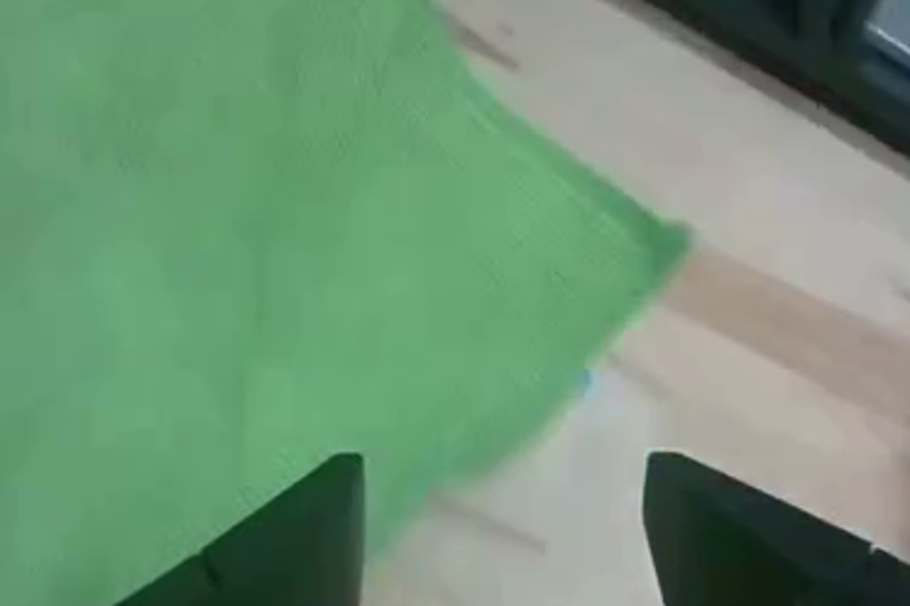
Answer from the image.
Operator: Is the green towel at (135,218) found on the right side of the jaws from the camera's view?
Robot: No.
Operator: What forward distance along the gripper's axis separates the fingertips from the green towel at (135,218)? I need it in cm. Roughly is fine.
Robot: 10
